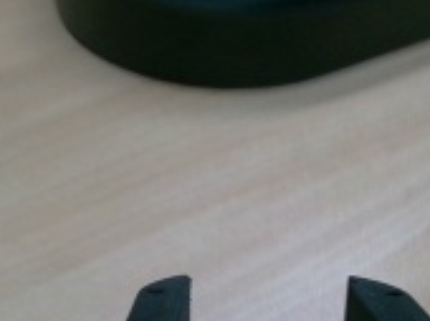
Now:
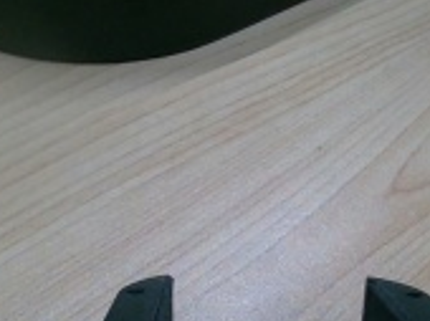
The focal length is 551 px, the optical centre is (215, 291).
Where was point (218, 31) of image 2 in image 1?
[323, 69]
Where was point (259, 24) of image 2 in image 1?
[361, 65]
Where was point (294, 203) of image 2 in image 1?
[380, 239]
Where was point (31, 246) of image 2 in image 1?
[139, 248]
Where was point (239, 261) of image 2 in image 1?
[324, 286]
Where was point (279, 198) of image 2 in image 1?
[366, 232]
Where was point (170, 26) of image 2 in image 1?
[281, 61]
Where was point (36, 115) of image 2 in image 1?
[151, 130]
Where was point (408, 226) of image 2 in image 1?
out of view
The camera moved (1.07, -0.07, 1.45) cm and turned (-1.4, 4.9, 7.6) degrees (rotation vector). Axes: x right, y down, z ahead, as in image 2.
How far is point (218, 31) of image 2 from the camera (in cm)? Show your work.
Match in image 1: (323, 69)
Lens distortion: small
Corrected for the turn = (323, 69) rotated by (1.4, -4.9, -7.6) degrees = (245, 46)
Disparity in x = 245 − 218 = 27 px
Pixels from centre = 245 − 215 = 30 px
Depth = (focal length × move right − pixels from centre × move ahead) ÷ disparity = (551 × 1.07 − 30 × 1.45) ÷ 27 = (589.57 − 43.5) ÷ 27 = 546.07 ÷ 27 = 20.2 cm
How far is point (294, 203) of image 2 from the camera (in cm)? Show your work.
Match in image 1: (380, 239)
Lens distortion: small
Corrected for the turn = (380, 239) rotated by (1.4, -4.9, -7.6) degrees = (321, 209)
Disparity in x = 321 − 294 = 27 px
Pixels from centre = 321 − 215 = 106 px
Depth = (focal length × move right − pixels from centre × move ahead) ÷ disparity = (551 × 1.07 − 106 × 1.45) ÷ 27 = (589.57 − 153.7) ÷ 27 = 435.87 ÷ 27 = 16.1 cm
